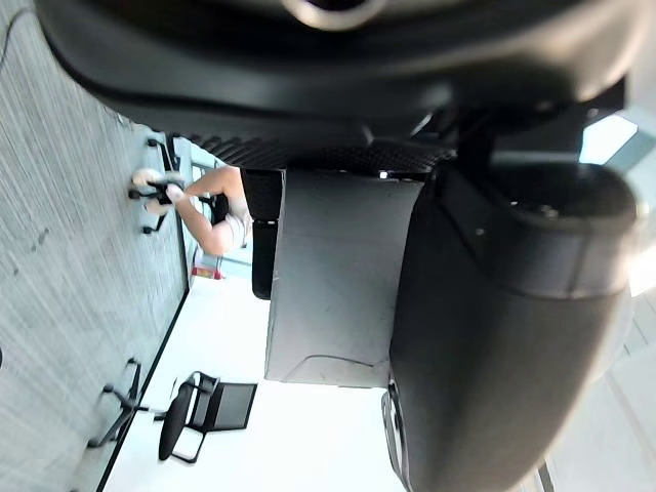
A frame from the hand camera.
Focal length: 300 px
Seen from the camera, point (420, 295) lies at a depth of 6.2 centimetres.
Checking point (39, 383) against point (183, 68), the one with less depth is point (183, 68).
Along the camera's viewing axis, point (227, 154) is 7.5 centimetres out.
